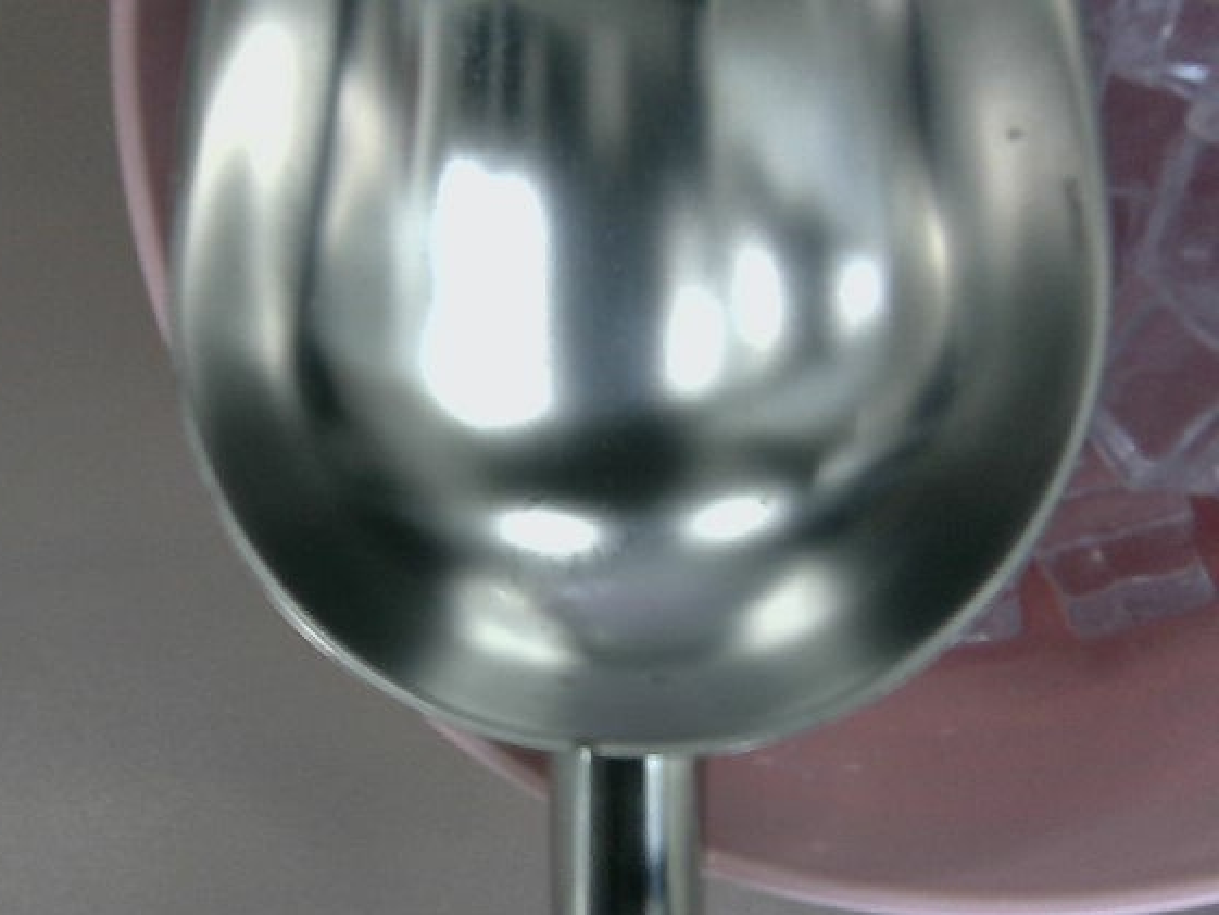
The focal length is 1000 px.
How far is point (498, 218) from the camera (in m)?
0.11
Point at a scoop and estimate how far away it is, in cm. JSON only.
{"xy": [642, 346], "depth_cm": 11.0}
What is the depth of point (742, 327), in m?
0.11
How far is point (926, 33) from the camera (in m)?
0.11
